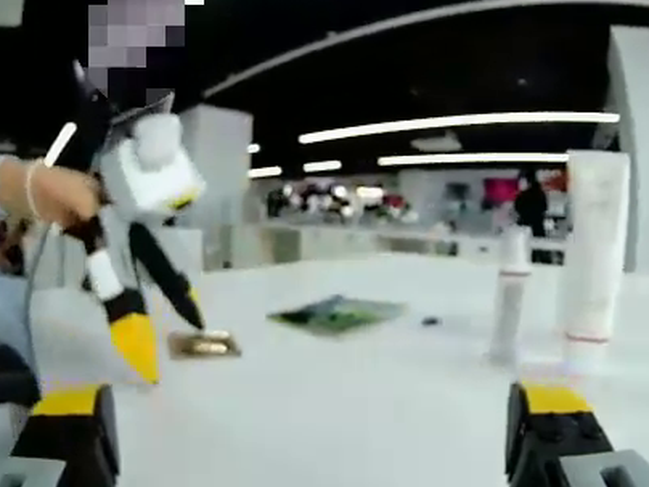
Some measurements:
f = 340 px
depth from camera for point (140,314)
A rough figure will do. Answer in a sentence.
I'd estimate 21 centimeters.
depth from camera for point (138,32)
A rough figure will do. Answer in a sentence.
I'd estimate 65 centimeters.
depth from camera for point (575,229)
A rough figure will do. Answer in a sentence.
I'd estimate 23 centimeters.
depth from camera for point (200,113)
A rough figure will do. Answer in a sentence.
I'd estimate 420 centimeters.
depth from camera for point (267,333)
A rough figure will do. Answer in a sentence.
I'd estimate 36 centimeters.
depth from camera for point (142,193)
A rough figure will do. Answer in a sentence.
I'd estimate 23 centimeters.
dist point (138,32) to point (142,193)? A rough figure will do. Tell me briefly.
Roughly 73 centimeters in a straight line.
